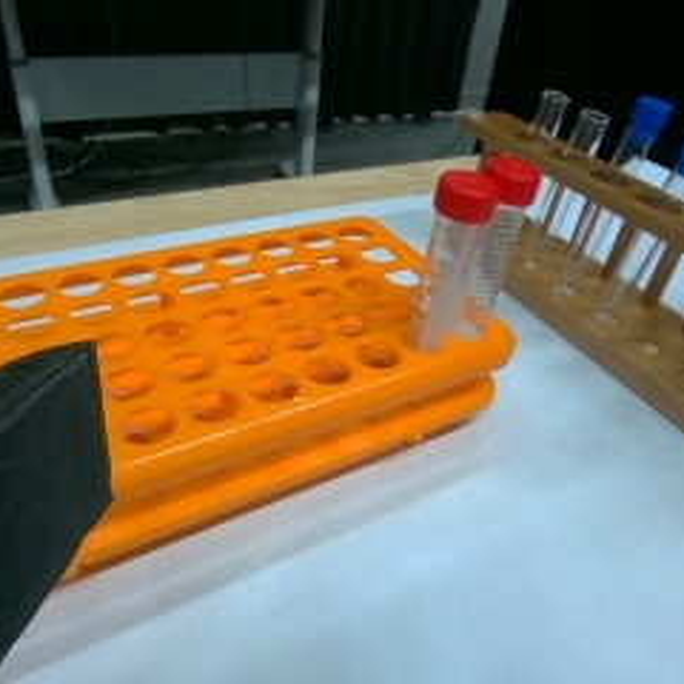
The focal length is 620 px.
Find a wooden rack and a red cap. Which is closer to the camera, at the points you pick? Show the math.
Wooden rack: at (659, 349), depth ≈ 33.0 cm
Red cap: at (465, 195), depth ≈ 20.1 cm
Compare the depths: 20.1 < 33.0
Answer: red cap
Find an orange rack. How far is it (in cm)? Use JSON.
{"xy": [269, 383], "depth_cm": 22.4}
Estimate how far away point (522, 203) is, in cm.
21.9
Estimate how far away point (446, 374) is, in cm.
24.6
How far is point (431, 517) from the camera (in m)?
0.24
